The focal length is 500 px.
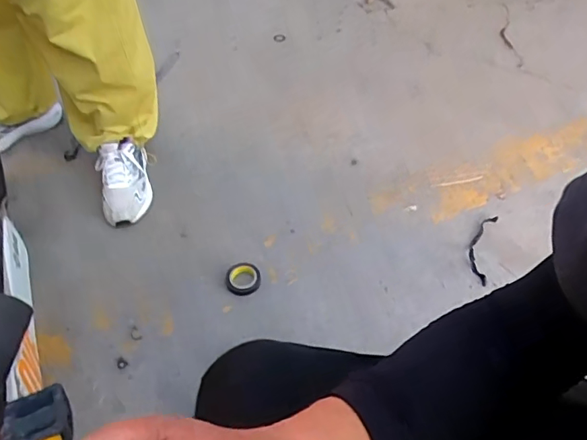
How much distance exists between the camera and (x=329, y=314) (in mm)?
956

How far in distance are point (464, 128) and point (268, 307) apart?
2.501 ft

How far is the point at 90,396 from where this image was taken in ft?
2.755

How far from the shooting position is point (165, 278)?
39.42 inches

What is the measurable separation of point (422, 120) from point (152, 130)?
0.697 meters

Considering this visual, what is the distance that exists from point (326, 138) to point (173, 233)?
1.568 feet

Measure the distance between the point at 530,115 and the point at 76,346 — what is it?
4.261ft

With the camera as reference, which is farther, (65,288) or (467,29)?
(467,29)

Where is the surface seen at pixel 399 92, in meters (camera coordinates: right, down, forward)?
(0.298, -0.358, 1.415)

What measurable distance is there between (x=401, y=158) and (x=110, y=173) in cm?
66.9

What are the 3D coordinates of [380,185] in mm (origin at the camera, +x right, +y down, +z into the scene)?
(201, -80, 1167)

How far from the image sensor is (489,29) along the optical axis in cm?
160.7

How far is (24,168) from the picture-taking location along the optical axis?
3.735 feet

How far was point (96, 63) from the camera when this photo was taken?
0.900 m

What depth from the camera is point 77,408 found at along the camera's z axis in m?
0.818

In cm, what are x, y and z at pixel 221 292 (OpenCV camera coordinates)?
(-14.0, 14.0, 96.9)

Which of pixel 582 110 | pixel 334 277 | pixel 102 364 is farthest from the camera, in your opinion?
pixel 582 110

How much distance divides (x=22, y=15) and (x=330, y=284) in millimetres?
743

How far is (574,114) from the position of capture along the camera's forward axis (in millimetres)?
1341

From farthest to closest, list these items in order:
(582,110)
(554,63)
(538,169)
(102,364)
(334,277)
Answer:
(554,63) → (582,110) → (538,169) → (334,277) → (102,364)

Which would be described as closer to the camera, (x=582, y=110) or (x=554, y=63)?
(x=582, y=110)

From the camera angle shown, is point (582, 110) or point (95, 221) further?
point (582, 110)

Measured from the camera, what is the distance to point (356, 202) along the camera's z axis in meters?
1.128
